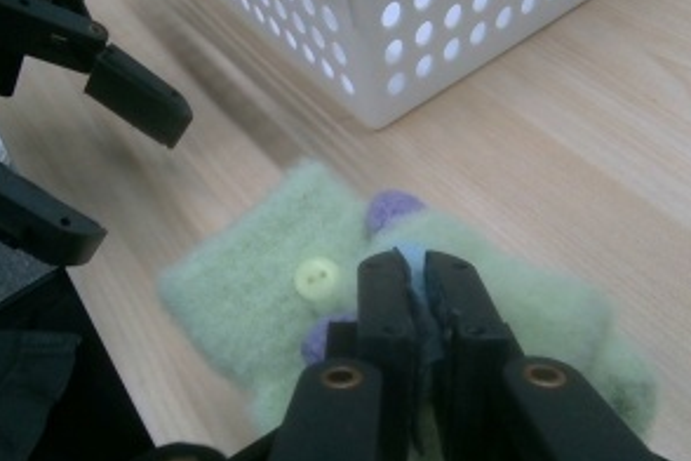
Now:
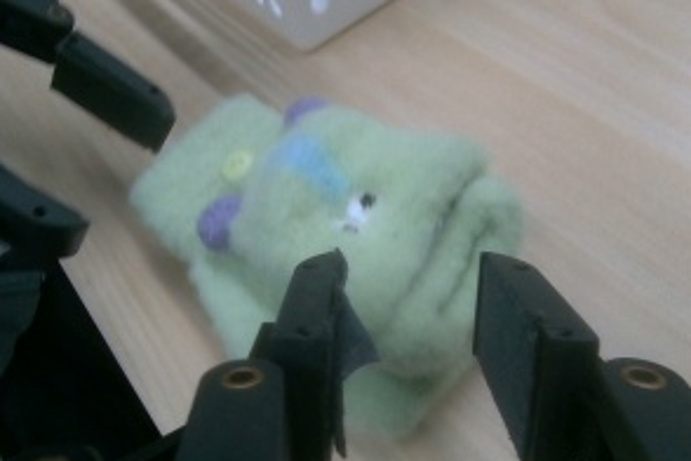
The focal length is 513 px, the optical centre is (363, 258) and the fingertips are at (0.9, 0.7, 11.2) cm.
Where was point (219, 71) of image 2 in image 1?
[280, 144]
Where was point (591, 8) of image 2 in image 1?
[682, 103]
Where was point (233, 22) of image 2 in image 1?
[298, 91]
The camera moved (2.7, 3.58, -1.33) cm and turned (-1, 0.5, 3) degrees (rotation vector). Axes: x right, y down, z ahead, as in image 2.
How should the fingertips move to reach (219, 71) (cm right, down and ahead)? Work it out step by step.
In image 1: (280, 144)
Lens distortion: small
Without the rotation = (280, 144) rotated by (1, -0.5, -3) degrees = (269, 139)
Disparity in y = 139 - 71 = 68 px
Pixels from centre = 139 - 258 = -119 px
Depth = (focal length × move down - pixels from centre × move ahead) / disparity = (513 × 3.58 - (-119) × (-1.33)) / 68 = (1836.54 - 158.27) / 68 = 1678.27 / 68 = 24.7 cm
Right of the camera = (x - centre x) × depth / focal length = (219 - 363) × 24.7 / 513 = -6.9 cm
Down from the camera = (y - centre y) × depth / focal length = (71 - 258) × 24.7 / 513 = -9.0 cm
From the fingertips = (right, down, depth) - fingertips = (-6.9, -9.0, 24.7) - (0.9, 0.7, 11.2) = (-7.8, -9.7, 13.5) cm
Is that point where the fingertips would close? no
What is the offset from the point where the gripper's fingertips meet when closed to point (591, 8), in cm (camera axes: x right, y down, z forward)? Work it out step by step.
In image 1: (682, 103)
Lens distortion: small
Without the rotation = (682, 103) rotated by (1, -0.5, -3) degrees = (669, 78)
Disparity in x = 669 - 591 = 78 px
Pixels from centre = 669 - 363 = 306 px
Depth = (focal length × move right - pixels from centre × move ahead) / disparity = (513 × 2.7 - 306 × (-1.33)) / 78 = (1385.1 - (-406.98)) / 78 = 1792.08 / 78 = 23.0 cm
Right of the camera ≈ 10.4 cm
Down from the camera ≈ -11.4 cm
From the fingertips = (right, down, depth) - fingertips = (10.4, -11.4, 23.0) - (0.9, 0.7, 11.2) = (9.5, -12.1, 11.8) cm
Is that point where the fingertips would close? no
